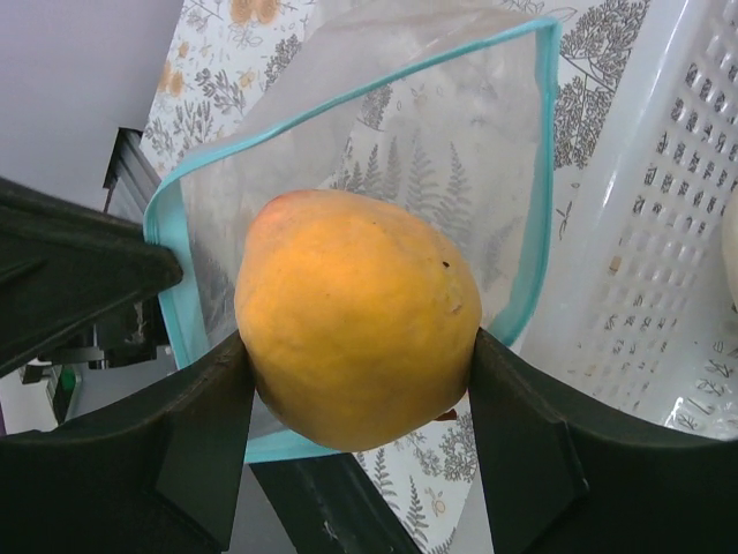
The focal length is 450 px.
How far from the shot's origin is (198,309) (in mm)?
153

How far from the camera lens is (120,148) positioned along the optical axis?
62.4 cm

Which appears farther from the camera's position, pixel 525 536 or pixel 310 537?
pixel 310 537

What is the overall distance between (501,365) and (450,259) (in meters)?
0.03

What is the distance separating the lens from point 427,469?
30.9 centimetres

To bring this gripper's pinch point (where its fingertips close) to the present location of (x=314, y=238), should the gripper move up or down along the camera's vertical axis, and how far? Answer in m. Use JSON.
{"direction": "up", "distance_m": 0.031}

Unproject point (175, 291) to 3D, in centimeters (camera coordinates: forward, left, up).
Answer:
(14.6, 6.3, -0.3)

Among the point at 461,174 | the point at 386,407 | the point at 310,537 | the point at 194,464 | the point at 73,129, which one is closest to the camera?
the point at 194,464

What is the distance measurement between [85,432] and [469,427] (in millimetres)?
255

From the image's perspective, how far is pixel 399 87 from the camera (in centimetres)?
31.8

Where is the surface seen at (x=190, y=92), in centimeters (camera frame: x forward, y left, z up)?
(50.0, 19.8, 21.0)

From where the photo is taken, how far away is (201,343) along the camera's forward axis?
15.7cm

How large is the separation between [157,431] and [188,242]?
0.08m

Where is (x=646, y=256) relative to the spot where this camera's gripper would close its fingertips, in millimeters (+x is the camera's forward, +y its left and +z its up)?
(12, -101, 28)

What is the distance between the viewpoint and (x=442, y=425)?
30.1 cm

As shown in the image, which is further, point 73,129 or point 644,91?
point 73,129

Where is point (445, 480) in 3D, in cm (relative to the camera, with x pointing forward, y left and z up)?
(30.0, -5.1, -13.2)

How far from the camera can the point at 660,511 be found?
5.3cm

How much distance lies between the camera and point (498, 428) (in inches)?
4.25

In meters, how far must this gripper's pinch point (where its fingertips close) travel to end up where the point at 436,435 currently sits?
0.18

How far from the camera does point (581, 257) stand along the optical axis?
5.70 inches

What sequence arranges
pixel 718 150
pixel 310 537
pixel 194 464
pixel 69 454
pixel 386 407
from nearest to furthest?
pixel 69 454, pixel 194 464, pixel 386 407, pixel 718 150, pixel 310 537

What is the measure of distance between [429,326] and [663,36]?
0.356ft

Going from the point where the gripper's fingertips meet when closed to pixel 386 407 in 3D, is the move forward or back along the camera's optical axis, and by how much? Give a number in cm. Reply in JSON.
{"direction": "back", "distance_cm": 3.1}

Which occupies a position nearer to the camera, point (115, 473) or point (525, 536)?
point (115, 473)

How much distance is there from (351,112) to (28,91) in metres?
0.42

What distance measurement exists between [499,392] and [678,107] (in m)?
0.11
